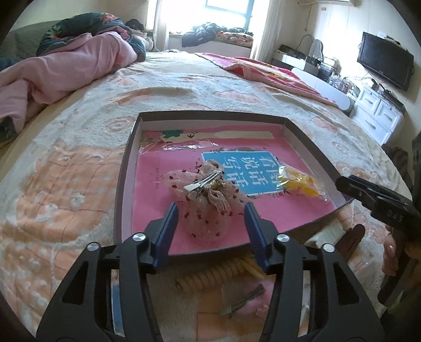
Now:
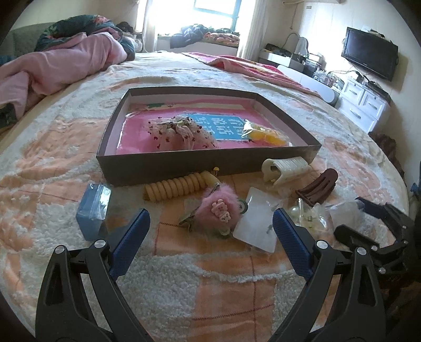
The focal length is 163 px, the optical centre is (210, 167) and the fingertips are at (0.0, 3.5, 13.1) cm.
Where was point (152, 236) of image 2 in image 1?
[192, 325]
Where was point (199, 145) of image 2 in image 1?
[235, 213]
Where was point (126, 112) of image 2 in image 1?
[139, 145]
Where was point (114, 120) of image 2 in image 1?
[126, 166]
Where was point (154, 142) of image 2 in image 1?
[180, 207]
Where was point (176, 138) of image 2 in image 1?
[210, 210]
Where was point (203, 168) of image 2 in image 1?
[242, 252]
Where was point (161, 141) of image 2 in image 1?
[190, 210]
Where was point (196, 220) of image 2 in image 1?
[237, 314]
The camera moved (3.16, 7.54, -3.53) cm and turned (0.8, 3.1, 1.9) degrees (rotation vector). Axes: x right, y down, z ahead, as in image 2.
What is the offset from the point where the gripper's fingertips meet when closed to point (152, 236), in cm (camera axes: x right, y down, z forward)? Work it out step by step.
Same point in image 1: (192, 325)
Lens distortion: too large to triangulate
Depth ~ 11.5 cm
Right of the camera ~ -4.5 cm
Down from the camera ~ 5.4 cm
From the fingertips = (right, down, depth) - fingertips = (-4.5, 5.4, 11.5) - (0.0, 3.5, 13.1) = (-4.5, 1.9, -1.6) cm
If I closed now, would that point be between the fingertips? maybe
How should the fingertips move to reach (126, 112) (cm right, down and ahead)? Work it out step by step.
Same point in image 1: (139, 145)
Lens distortion: too large to triangulate
Depth ~ 25.8 cm
Right of the camera ~ -15.2 cm
Down from the camera ~ -10.1 cm
From the fingertips = (right, down, depth) - fingertips = (-15.2, -10.1, 25.8) - (0.0, 3.5, 13.1) = (-15.2, -13.6, 12.7) cm
If I closed now, would that point be between the fingertips? no
